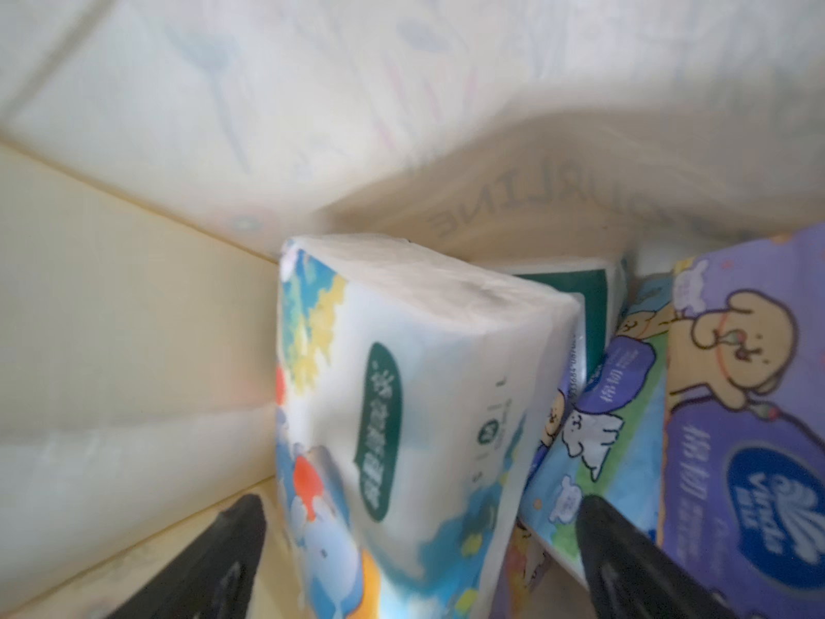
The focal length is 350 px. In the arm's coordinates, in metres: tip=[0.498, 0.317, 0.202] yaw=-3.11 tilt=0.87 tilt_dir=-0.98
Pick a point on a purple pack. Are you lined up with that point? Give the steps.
Purple pack: at (791, 428)
Where the gripper would land if lowered vertically: (419, 509)
Gap right in the image ≈ 0.084 m
Gap up in the image ≈ 0.021 m
Image right, in the arm's axes = (cos(yaw), sin(yaw)) = (cos(-3.11), sin(-3.11)) = (-1.000, -0.032)
Image up, in the arm's axes = (-sin(yaw), cos(yaw)) = (0.032, -1.000)
Move = gap right * image right + gap up * image up = 0.084 * (-1.000, -0.032) + 0.021 * (0.032, -1.000) = (-0.083, -0.024) m
Goal = tip + move = (0.498, 0.317) + (-0.083, -0.024) = (0.415, 0.293) m
Length of the move = sqrt((-0.083)^2 + (-0.024)^2) = 0.086 m
Lined up (within 0.02 m)? 0.086 >= 0.02, so no
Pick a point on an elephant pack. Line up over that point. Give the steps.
Elephant pack: at (405, 408)
Where the gripper would land if lowered vertically: (419, 509)
Gap right in the image ≈ 0.010 m, after correcting for the viewing angle (in raw pixels, the point is left of the landing spot)
Gap up in the image ≈ 0.026 m
Image right, in the arm's axes = (cos(yaw), sin(yaw)) = (cos(-3.11), sin(-3.11)) = (-1.000, -0.032)
Image up, in the arm's axes = (-sin(yaw), cos(yaw)) = (0.032, -1.000)
Move = gap right * image right + gap up * image up = 0.010 * (-1.000, -0.032) + 0.026 * (0.032, -1.000) = (-0.009, -0.026) m
Goal = tip + move = (0.498, 0.317) + (-0.009, -0.026) = (0.489, 0.291) m
Length of the move = sqrt((-0.009)^2 + (-0.026)^2) = 0.028 m
Already lined up (within 0.02 m)? 0.028 >= 0.02, so no
